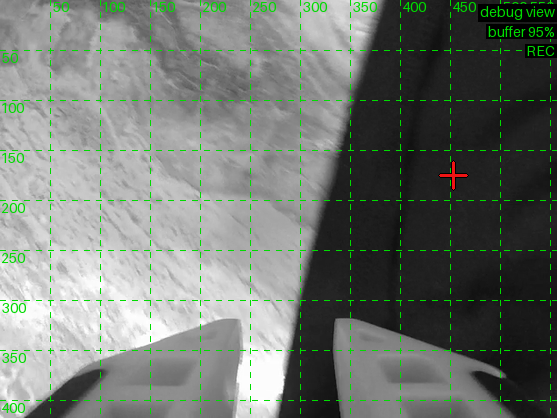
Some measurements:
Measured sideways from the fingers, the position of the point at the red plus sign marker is 62 mm to the right.
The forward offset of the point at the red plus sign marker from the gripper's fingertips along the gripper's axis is 53 mm.
